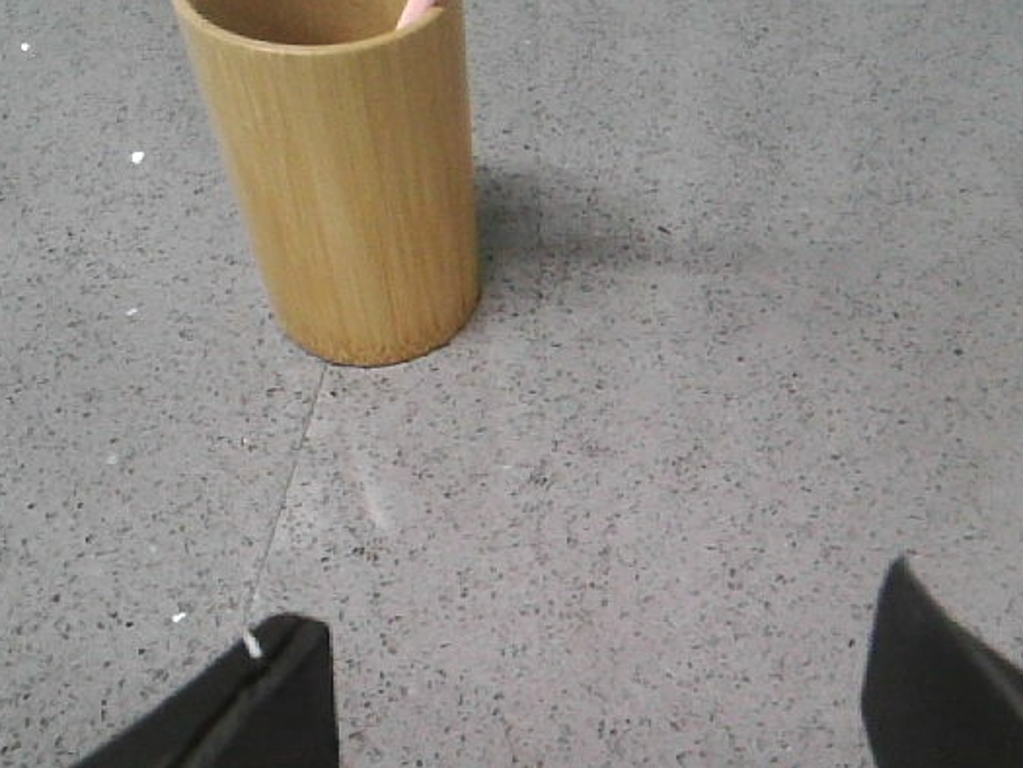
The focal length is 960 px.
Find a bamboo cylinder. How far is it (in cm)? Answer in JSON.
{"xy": [338, 112], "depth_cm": 26.9}
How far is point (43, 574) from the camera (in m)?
0.306
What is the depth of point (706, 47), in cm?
48.7
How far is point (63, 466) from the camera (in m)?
0.330
